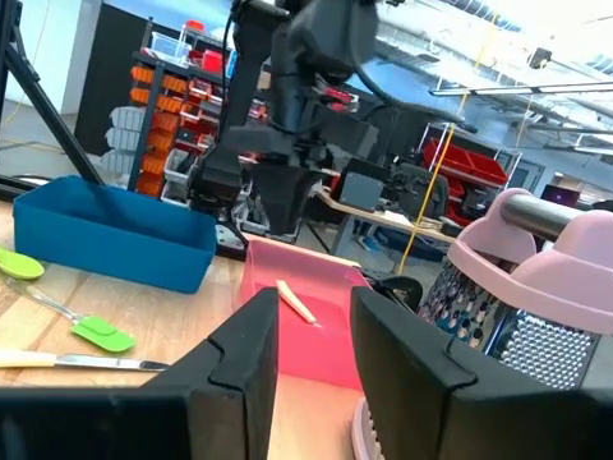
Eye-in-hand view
Compute the depth of the spot at (x=377, y=238) in camera coordinates. (in centimeters) Just the number. Answer: 331
camera distance: the spot at (x=501, y=32) less than the spot at (x=58, y=27)? Yes or no? Answer: No.
How far is the spot at (x=147, y=288) from where the picture was taken? (in centimeters) Just the number. Answer: 52
what depth is the spot at (x=150, y=325) at
(in centimeters) Just the number. Answer: 45
The spot at (x=377, y=238) and the spot at (x=58, y=27): distance? (in centimeters) Just the number. Answer: 325
how far is it the spot at (x=147, y=288) to the spot at (x=150, y=325)
(in centimeters) Just the number. Answer: 9
Tell me the distance from the camera to the spot at (x=586, y=70). (in centimeters) Just the number. Answer: 401
Tell me how far into the scene the spot at (x=393, y=36) sits, measured from the camera. (in centimeters) Just the number. Answer: 415
